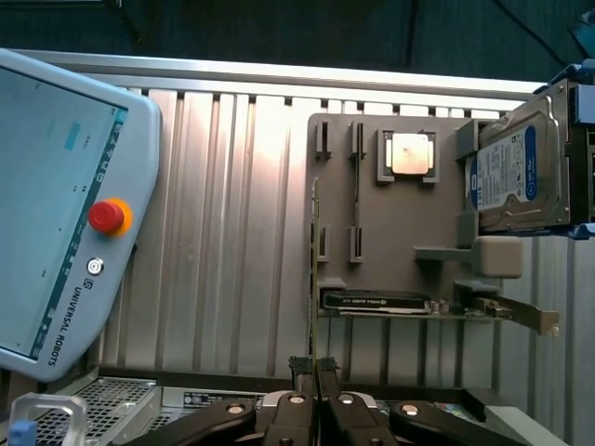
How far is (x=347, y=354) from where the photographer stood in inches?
15.20

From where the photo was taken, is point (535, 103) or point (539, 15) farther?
point (539, 15)

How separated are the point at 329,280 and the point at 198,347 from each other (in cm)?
15.5

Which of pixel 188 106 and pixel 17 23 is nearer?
pixel 188 106

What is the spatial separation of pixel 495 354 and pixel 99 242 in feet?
1.392

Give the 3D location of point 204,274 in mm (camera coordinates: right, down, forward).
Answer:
(-99, 50, 390)

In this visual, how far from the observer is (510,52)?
1.320 meters

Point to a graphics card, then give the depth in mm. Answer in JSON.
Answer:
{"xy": [376, 302], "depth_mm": 311}

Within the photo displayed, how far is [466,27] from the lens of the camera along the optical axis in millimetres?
1320

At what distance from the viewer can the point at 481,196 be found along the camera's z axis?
351 mm

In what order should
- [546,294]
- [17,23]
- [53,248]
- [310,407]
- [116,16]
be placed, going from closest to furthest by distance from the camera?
[310,407] → [53,248] → [546,294] → [116,16] → [17,23]

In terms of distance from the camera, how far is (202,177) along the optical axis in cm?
39.7

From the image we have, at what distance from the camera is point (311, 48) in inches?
50.84

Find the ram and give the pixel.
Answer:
[312,261]

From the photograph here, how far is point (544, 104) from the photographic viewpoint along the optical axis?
0.267 meters

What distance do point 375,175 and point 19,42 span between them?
4.888 feet

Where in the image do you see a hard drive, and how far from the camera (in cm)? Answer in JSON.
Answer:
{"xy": [516, 177], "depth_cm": 29.7}

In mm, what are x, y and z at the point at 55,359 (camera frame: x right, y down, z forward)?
(-232, 127, 348)

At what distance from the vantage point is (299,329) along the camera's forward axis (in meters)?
0.387

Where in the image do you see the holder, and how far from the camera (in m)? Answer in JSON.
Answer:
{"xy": [400, 242], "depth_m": 0.386}

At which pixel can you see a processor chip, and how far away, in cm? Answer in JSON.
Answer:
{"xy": [410, 153], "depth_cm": 37.9}

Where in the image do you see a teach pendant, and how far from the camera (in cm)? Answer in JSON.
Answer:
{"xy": [56, 204], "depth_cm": 36.1}

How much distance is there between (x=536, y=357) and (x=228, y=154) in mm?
399
